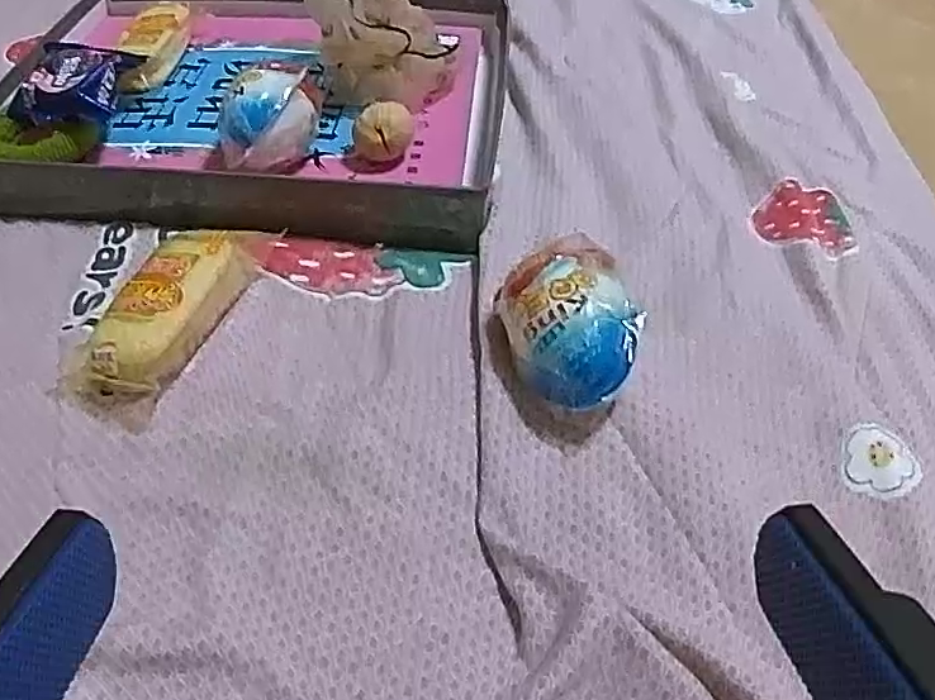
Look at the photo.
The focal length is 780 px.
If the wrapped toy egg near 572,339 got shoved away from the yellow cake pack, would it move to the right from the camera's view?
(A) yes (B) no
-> A
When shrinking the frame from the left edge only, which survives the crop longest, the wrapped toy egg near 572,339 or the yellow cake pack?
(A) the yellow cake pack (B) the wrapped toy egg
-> B
